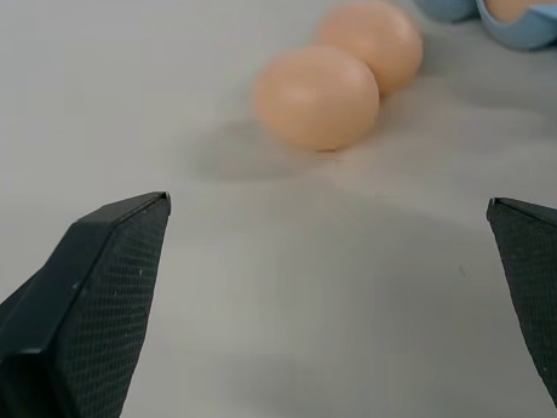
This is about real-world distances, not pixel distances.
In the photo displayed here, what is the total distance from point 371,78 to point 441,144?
0.039m

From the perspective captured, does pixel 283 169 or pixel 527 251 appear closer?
pixel 527 251

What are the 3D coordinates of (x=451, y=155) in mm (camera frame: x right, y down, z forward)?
(66, -20, 179)

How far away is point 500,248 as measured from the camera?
98 mm

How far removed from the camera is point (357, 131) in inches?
6.89

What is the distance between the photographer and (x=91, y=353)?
67mm

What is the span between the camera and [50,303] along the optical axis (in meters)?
0.063

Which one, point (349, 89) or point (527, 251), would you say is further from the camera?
point (349, 89)

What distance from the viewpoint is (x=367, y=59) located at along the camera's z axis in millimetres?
188

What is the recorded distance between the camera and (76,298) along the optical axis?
6.4 cm

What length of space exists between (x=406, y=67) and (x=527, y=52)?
80mm

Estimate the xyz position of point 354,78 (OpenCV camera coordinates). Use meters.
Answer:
(0.027, -0.047, 0.167)

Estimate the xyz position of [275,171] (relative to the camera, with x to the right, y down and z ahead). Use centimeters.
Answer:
(-0.1, -1.5, 18.7)

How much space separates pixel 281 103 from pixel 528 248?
109 mm

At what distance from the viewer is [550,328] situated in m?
0.079

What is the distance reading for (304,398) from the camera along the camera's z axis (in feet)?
0.390

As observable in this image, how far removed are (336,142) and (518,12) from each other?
0.111 m

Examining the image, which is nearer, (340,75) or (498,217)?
(498,217)

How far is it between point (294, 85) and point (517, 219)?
0.102 metres

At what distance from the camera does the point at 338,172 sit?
0.180 metres

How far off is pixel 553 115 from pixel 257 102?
121 millimetres
